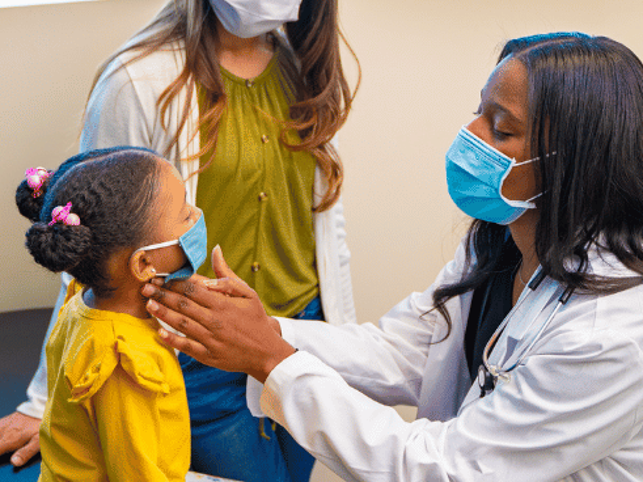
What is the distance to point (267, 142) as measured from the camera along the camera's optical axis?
1.83 metres

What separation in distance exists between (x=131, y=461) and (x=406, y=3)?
1.46 m

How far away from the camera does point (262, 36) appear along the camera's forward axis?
75.6 inches

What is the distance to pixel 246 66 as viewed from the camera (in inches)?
73.6

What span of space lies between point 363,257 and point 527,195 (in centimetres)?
127

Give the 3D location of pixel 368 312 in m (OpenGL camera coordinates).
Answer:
(0.12, -0.19, -2.73)

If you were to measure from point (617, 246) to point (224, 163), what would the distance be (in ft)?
2.33

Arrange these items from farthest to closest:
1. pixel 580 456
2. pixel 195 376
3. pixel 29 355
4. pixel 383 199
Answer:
1. pixel 383 199
2. pixel 29 355
3. pixel 195 376
4. pixel 580 456

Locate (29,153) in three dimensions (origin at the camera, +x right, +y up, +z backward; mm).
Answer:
(-638, 191, -2286)

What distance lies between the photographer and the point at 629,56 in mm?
1348

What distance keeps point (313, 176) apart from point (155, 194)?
571 mm

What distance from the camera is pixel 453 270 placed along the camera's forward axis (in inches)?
67.1

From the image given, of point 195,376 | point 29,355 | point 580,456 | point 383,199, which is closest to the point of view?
point 580,456

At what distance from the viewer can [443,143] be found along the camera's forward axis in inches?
103

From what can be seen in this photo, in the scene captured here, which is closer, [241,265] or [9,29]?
[241,265]

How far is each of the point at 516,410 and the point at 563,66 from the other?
1.46ft

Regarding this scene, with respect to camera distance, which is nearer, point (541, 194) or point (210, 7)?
point (541, 194)

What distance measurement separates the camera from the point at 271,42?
1.93 meters

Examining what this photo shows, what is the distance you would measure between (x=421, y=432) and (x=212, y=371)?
478 millimetres

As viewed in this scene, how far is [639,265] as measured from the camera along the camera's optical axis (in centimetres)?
135

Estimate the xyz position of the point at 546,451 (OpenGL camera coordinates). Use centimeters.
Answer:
(28, -26, -130)

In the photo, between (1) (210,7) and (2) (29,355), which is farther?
(2) (29,355)

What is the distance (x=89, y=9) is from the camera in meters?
2.23
